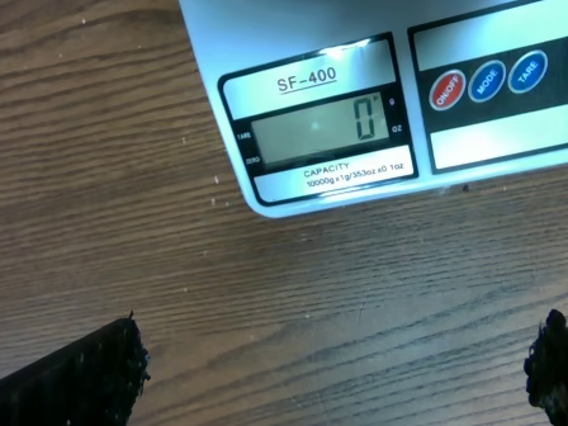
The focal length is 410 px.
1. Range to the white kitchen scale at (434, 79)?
About 0.151 m from the camera.
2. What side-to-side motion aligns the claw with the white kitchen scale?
From here, 0.033 m right.
